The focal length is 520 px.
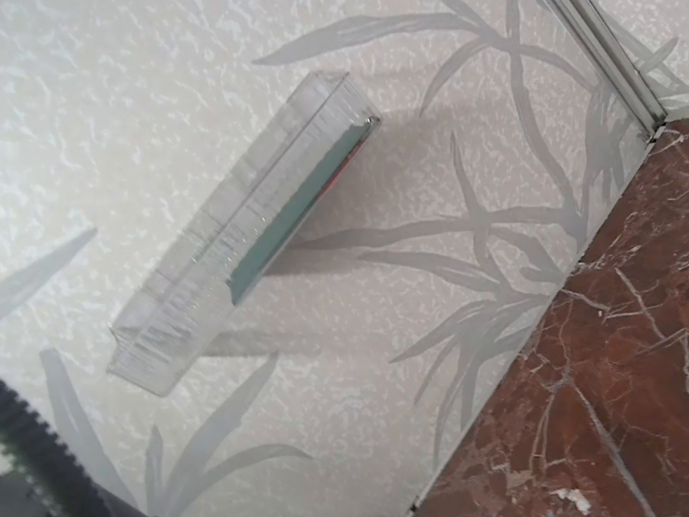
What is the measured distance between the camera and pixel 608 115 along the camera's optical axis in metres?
0.733

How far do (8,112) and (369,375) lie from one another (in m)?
0.457

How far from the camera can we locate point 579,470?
46.3cm

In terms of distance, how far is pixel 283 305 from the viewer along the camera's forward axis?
2.262 feet

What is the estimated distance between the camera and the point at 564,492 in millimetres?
465

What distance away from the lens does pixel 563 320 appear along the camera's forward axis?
62.0cm

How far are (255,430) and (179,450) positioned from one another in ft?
0.285

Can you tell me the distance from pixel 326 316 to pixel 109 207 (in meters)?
0.256

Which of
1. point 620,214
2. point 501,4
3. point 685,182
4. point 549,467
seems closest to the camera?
point 549,467

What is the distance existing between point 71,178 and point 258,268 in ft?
0.671

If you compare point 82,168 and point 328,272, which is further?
point 328,272

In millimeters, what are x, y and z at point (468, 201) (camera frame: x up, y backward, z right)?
(74, -714, 175)

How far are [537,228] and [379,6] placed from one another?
1.132ft

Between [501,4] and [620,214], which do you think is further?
[501,4]

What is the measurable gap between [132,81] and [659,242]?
0.600m

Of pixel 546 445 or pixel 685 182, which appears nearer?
pixel 546 445

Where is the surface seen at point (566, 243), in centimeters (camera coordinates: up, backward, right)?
(2.3, -74.8, 34.0)

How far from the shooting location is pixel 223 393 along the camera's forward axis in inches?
27.14

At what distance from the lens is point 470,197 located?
712 millimetres

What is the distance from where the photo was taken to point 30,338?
2.124 ft

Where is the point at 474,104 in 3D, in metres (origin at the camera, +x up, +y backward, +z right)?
(0.193, -0.698, 0.178)

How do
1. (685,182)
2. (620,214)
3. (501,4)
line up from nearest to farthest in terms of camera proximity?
(685,182), (620,214), (501,4)

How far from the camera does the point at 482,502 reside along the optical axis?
55.7 cm
